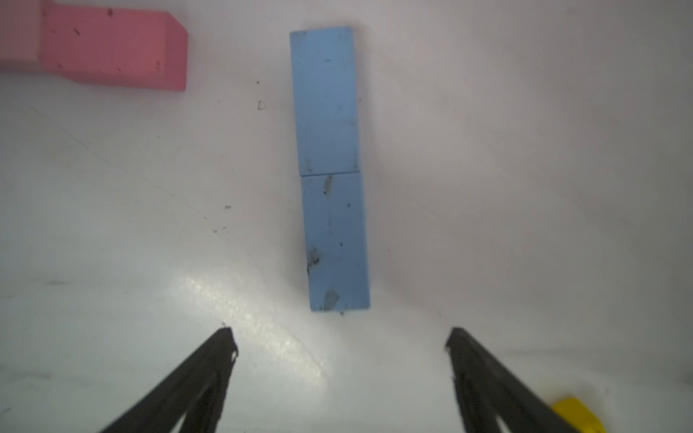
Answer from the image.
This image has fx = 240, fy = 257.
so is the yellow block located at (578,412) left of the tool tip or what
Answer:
nope
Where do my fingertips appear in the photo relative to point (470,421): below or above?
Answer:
above
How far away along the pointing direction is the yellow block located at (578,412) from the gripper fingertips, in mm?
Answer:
~5 mm
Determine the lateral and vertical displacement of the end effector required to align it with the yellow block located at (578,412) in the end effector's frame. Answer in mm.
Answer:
right 121 mm / down 53 mm
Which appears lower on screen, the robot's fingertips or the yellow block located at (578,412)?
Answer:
the yellow block located at (578,412)
